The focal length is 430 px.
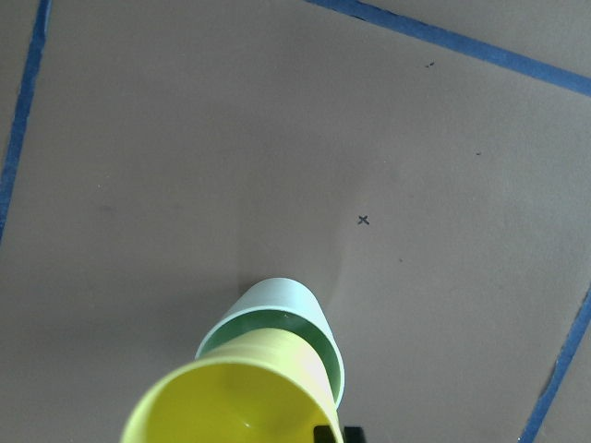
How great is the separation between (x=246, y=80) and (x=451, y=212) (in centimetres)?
15.8

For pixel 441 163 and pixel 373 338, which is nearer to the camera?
pixel 441 163

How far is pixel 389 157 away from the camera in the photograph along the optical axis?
0.277 metres

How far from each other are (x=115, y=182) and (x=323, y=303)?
161 mm

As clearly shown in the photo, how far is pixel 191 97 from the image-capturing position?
27.4 cm

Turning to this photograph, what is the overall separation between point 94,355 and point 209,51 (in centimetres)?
22.4

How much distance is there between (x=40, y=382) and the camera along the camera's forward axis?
1.009 ft

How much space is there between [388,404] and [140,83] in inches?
10.87

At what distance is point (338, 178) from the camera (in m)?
0.279

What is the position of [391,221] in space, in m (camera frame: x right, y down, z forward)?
(0.063, 0.001, 0.283)

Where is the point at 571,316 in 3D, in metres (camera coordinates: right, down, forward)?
(0.188, 0.066, 0.291)

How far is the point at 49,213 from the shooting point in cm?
28.8

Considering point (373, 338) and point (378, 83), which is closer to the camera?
point (378, 83)

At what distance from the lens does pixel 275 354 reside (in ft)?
0.567

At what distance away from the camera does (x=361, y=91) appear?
0.888 ft

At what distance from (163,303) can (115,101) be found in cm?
13.8

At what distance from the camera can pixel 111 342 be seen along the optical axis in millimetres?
301

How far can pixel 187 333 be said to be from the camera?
0.299 metres

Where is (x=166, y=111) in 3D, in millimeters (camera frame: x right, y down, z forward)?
(-84, -70, 275)

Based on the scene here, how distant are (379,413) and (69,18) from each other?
33.5 cm

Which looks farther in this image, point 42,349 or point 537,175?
point 42,349
